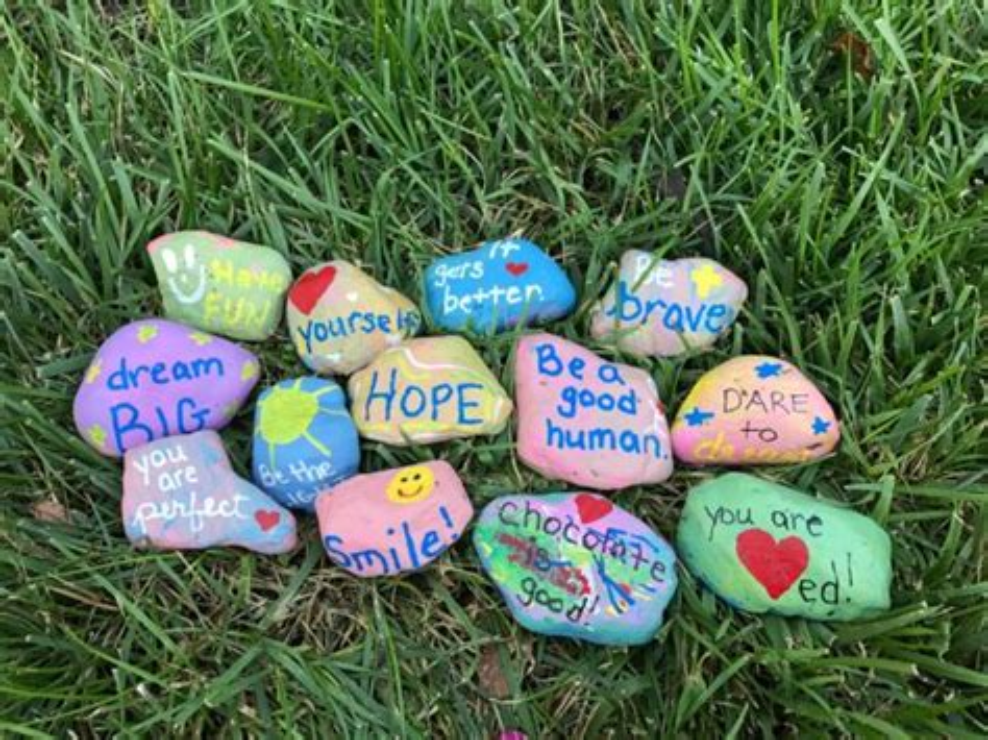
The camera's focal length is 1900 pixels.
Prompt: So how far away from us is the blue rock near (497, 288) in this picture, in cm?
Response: The blue rock near (497, 288) sits about 90.5 centimetres away.

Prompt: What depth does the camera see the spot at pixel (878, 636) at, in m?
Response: Close to 0.847 metres.

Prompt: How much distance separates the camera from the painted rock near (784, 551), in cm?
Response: I'd estimate 84.9 centimetres.

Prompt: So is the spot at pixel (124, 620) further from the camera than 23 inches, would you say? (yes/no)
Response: yes

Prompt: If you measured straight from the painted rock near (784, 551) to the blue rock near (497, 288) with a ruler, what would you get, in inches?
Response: My estimate is 7.2 inches.

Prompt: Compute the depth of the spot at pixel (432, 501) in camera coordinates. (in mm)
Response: Roughly 861 millimetres from the viewpoint.

